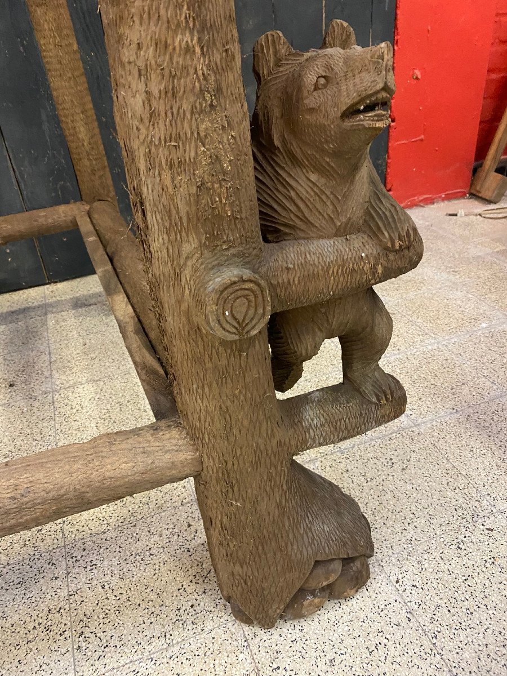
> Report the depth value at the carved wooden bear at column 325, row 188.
0.731 metres
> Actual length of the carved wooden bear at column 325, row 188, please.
0.340 metres
